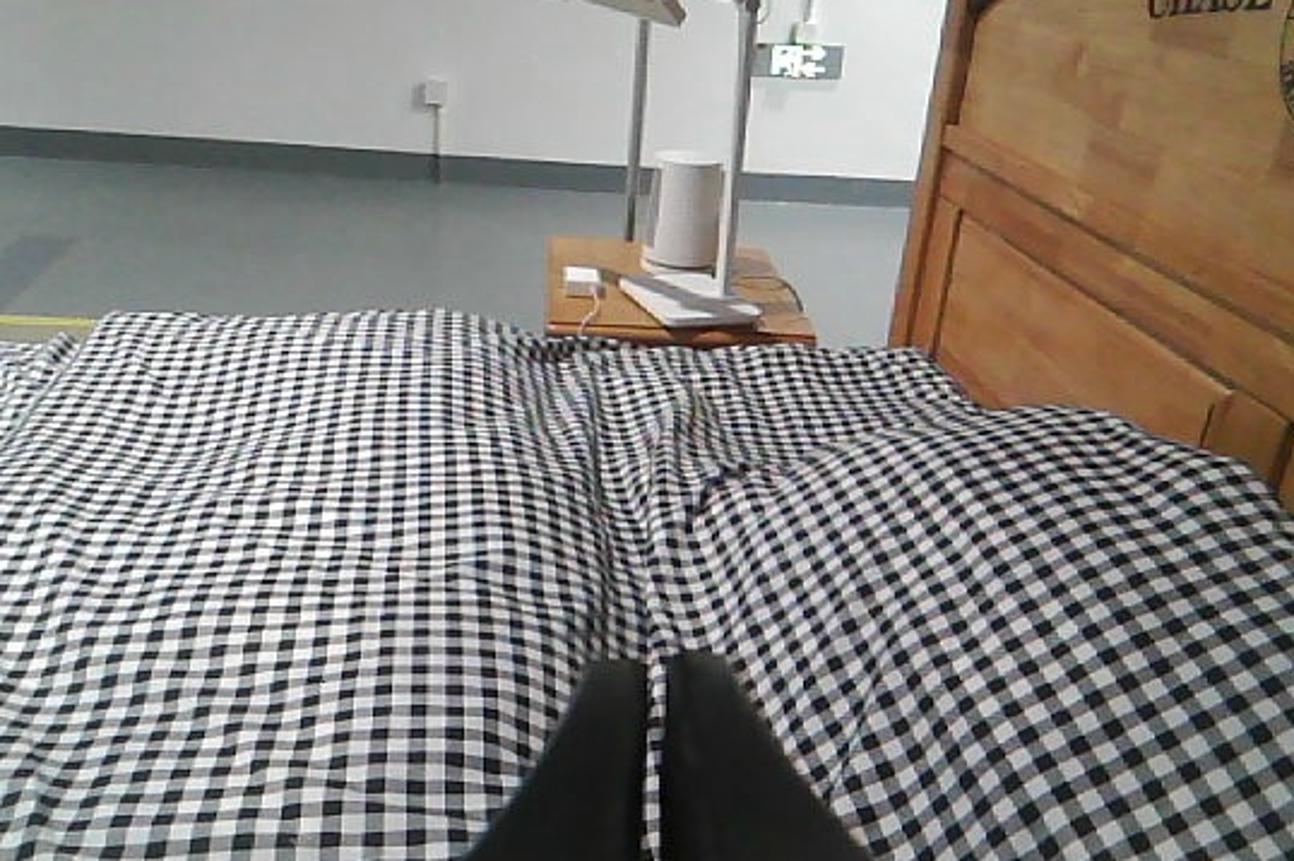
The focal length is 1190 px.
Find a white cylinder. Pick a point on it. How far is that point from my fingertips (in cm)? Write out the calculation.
Where the fingertips would meet: pixel (660, 743), depth ≈ 12.0 cm
White cylinder: pixel (689, 179), depth ≈ 192.8 cm
Ahead = object depth - fingertip depth = 192.8 - 12.0 = 180.8 cm
Right of the fingertips ≈ 4.7 cm
Down from the fingertips ≈ -46.1 cm
Distance = √(ahead² + right² + down²) = √(180.8² + 4.7² + (-46.1)²) = 186.6 cm
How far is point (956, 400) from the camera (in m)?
1.41
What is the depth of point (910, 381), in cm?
146.4
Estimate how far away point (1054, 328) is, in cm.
116.5
